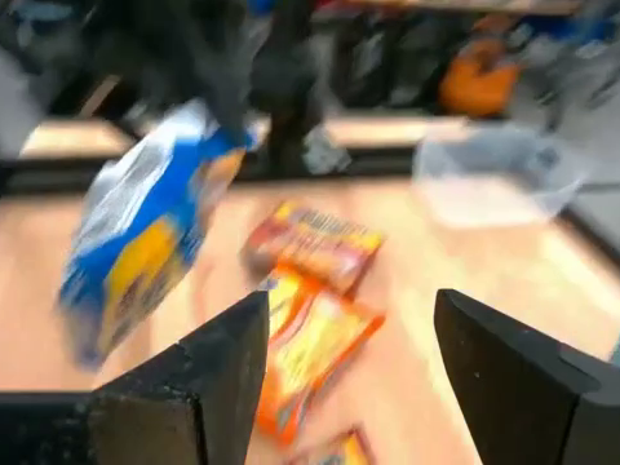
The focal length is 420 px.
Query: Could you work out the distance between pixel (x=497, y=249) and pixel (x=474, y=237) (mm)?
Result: 32
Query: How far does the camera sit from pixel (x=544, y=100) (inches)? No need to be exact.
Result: 124
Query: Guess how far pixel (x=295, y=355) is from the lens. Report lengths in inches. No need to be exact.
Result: 13
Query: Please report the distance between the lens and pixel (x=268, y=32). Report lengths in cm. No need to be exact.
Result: 48
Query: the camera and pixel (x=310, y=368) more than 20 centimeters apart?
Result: Yes
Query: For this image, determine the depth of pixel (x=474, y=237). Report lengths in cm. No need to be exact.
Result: 53
